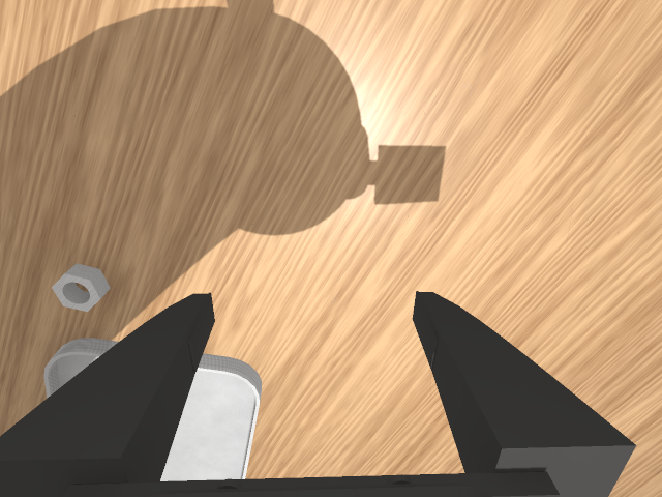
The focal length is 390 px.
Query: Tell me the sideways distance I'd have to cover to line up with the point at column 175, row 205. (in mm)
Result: 85 mm left
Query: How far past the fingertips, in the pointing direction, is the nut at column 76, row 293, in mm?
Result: ~98 mm
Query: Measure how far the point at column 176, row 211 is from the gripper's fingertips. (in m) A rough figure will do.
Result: ~0.13 m
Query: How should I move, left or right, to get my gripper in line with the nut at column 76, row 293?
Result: left
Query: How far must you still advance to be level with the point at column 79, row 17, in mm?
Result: ~103 mm
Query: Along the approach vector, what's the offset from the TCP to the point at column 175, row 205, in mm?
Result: ~103 mm
